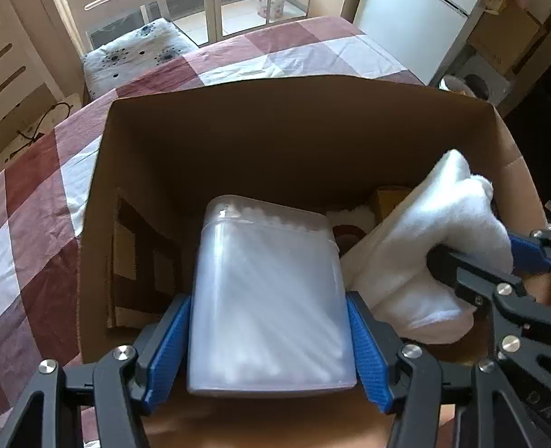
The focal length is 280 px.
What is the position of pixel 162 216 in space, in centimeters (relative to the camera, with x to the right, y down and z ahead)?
(-7.3, -0.5, 16.8)

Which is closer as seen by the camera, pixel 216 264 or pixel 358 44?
pixel 216 264

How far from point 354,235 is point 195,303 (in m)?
0.145

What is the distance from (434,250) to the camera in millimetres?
119

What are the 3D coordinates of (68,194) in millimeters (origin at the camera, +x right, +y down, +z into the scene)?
(-240, -34, 257)

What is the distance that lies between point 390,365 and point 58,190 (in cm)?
35.7

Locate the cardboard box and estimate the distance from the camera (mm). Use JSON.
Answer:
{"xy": [275, 135], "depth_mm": 150}

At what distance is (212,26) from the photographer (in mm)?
1209

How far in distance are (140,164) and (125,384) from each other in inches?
4.36

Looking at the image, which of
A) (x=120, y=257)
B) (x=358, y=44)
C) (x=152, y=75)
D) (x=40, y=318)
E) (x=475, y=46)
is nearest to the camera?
(x=120, y=257)

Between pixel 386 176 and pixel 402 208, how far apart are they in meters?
0.093

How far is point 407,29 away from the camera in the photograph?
103.2cm

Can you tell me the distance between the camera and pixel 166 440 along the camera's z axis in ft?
0.238

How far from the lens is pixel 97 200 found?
9.4 cm

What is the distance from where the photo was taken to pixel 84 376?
0.061 m

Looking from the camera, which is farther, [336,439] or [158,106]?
[158,106]

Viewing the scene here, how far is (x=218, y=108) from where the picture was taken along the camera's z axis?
0.123 m

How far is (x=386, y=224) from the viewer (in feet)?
0.447
